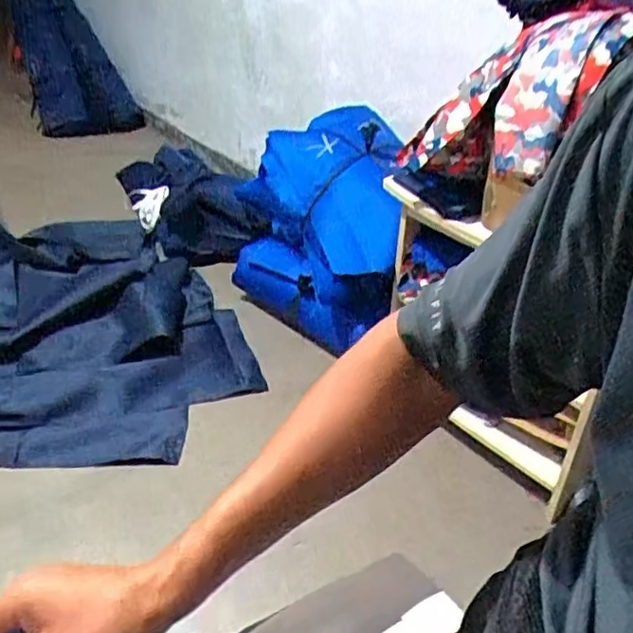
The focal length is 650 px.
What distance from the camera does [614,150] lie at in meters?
0.29

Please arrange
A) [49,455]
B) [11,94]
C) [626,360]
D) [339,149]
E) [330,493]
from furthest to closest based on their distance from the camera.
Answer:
[11,94], [339,149], [49,455], [330,493], [626,360]

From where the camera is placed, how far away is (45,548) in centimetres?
128.7

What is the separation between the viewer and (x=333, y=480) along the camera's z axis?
45.7cm

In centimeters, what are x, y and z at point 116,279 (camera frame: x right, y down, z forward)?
(-55.7, -10.4, 179.1)

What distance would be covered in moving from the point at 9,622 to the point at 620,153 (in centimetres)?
43.5

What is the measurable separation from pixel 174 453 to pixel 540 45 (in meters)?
1.08

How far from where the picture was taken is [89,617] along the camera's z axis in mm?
395

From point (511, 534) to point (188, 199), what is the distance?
56.67 inches

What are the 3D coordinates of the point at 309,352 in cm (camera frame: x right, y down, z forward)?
(-2.0, 9.8, 178.5)

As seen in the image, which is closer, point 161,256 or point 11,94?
point 161,256

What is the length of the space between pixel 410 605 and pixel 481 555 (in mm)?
700

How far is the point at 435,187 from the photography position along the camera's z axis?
1200 mm

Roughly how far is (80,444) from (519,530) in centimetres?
96.7

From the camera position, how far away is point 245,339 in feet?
5.91

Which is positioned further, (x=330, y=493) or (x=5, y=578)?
(x=5, y=578)

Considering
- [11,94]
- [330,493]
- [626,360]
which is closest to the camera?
[626,360]

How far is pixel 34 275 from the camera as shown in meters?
1.72

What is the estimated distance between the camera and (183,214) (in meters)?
2.07

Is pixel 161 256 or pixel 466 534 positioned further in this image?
pixel 161 256

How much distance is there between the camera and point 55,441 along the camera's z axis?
1.45 m

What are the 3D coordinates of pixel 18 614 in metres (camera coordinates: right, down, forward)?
(-0.185, 0.185, 0.400)

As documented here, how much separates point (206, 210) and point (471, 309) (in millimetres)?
1584
